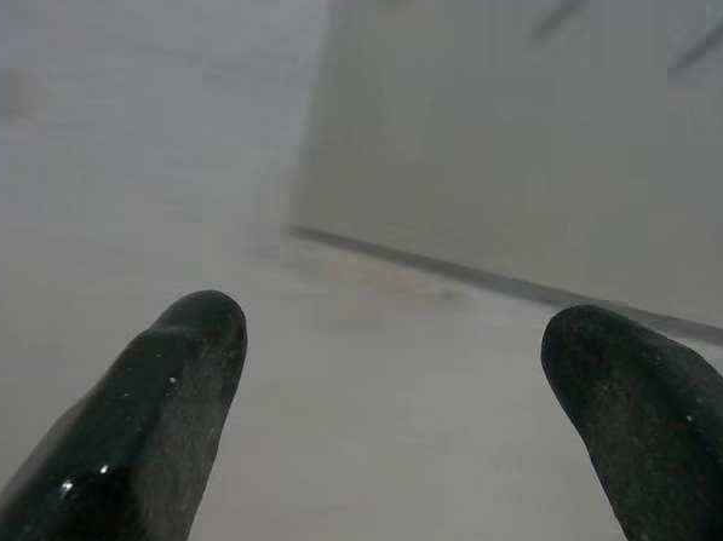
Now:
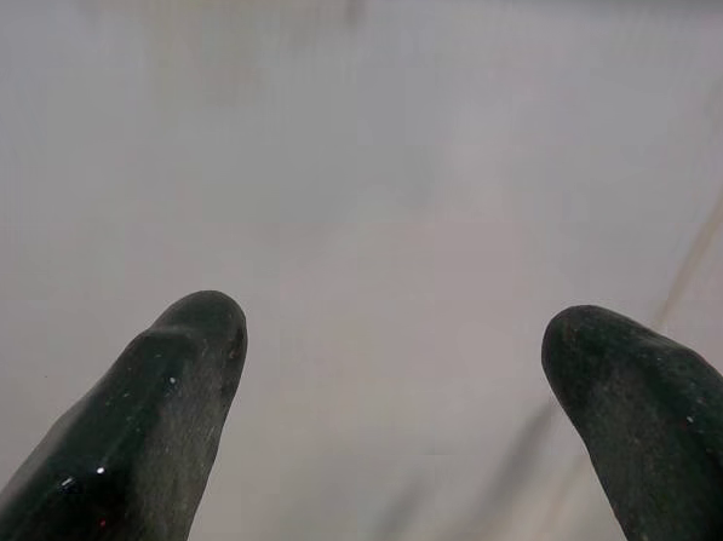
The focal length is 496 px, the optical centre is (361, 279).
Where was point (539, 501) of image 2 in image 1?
out of view
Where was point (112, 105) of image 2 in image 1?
[348, 352]
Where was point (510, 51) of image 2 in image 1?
hidden
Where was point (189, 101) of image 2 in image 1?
[390, 358]
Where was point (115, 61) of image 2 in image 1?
[361, 334]
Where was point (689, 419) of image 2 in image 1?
on the gripper
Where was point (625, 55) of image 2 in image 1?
hidden
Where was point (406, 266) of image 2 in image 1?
[483, 472]
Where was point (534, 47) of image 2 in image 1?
hidden
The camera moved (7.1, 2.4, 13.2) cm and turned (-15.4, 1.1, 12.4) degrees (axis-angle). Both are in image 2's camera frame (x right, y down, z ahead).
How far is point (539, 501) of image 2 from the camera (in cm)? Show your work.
Match in image 1: out of view, so can't triangulate
Estimated depth ≈ 37.5 cm
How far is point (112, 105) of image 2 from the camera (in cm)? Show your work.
Match in image 1: (348, 352)
Lens distortion: small
Corrected for the turn = (348, 352) rotated by (15.4, -1.1, -12.4) degrees = (340, 221)
Shift in x = 340 - 112 = 228 px
Pixels from centre = 340 - 361 = -21 px
Depth = (focal length × move right - pixels from centre × move ahead) / shift = (496 × 7.1 - (-21) × 13.2) / 228 = (3521.6 - (-277.2)) / 228 = 3798.8 / 228 = 16.7 cm
